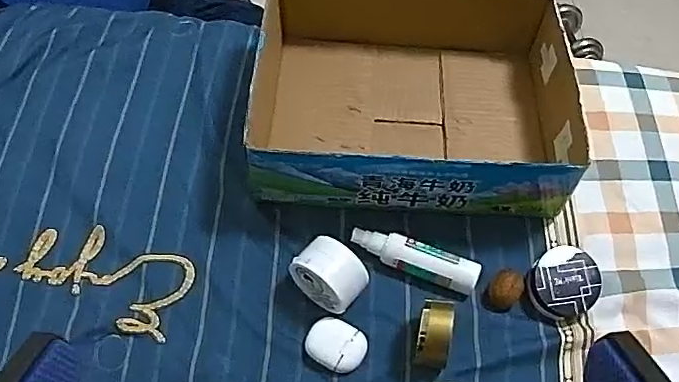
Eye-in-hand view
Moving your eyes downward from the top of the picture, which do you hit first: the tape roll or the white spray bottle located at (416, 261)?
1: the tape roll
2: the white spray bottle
2
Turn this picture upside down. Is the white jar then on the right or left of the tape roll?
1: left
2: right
2
